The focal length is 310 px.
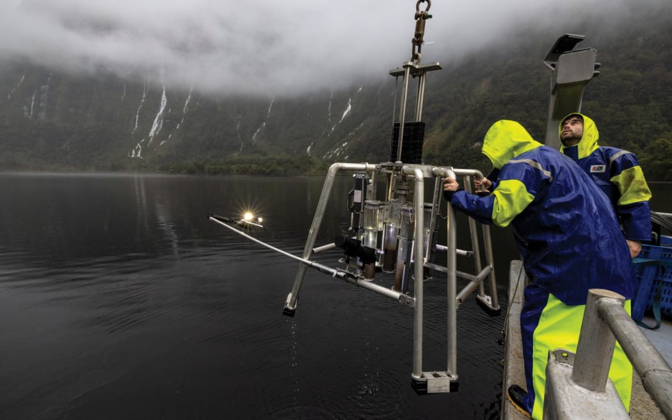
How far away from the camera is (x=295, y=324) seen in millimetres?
6898

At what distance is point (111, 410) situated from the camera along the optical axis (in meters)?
4.61

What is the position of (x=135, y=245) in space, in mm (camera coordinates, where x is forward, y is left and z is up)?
(15398, 9930, -1758)

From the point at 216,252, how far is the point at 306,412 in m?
10.4

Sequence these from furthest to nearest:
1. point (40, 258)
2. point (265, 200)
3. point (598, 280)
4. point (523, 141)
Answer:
point (265, 200)
point (40, 258)
point (523, 141)
point (598, 280)

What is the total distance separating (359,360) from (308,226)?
15958 mm

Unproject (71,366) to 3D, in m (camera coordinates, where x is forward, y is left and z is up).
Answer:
(5.59, 4.75, -2.81)

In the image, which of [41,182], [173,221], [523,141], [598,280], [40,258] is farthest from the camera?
[41,182]

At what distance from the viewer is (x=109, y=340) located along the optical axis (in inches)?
252

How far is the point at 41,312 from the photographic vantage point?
7.83 meters

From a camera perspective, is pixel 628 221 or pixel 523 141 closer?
pixel 523 141

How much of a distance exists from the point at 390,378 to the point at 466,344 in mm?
1928

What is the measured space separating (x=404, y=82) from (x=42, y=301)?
10.9 metres

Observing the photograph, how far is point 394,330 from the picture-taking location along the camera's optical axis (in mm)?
6570

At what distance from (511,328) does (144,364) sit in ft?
19.9

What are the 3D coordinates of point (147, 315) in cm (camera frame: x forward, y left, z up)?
(751, 455, -254)

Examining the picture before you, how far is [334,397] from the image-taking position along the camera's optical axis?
4.81 metres

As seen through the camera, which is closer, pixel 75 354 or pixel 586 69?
pixel 586 69

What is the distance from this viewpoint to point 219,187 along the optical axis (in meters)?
62.3

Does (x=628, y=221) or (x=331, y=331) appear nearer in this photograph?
(x=628, y=221)

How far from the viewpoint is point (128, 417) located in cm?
448

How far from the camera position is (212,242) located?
1584cm

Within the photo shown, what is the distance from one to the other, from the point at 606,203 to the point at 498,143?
94cm
